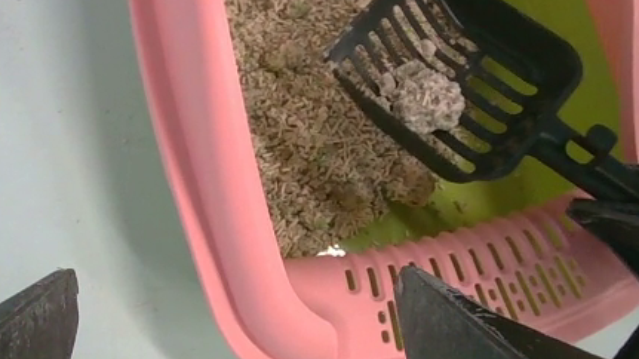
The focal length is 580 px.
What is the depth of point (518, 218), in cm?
33.1
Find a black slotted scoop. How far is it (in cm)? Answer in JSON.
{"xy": [516, 71], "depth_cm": 32.5}
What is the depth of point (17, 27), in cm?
38.9
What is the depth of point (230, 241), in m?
0.278
